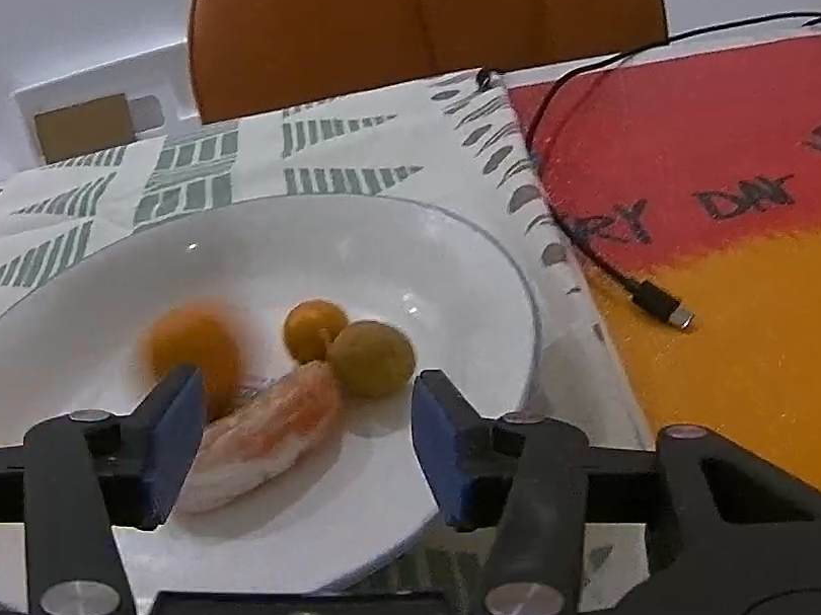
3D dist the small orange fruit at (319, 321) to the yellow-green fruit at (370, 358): 1.1 inches
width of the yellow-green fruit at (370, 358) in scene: 1.0 inches
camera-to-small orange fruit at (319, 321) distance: 10.0 inches
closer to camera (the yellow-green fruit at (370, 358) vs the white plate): the yellow-green fruit
